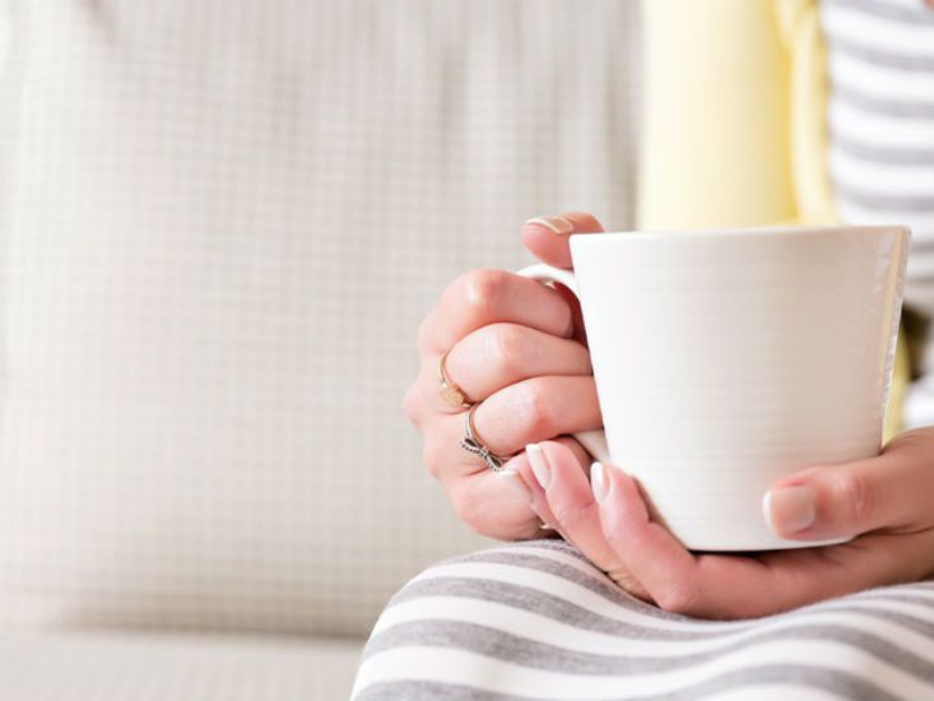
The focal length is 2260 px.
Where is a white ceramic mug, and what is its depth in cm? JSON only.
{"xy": [735, 361], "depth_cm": 61.6}
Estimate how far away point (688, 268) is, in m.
0.608
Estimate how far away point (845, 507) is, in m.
0.617
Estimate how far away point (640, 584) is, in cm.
67.2
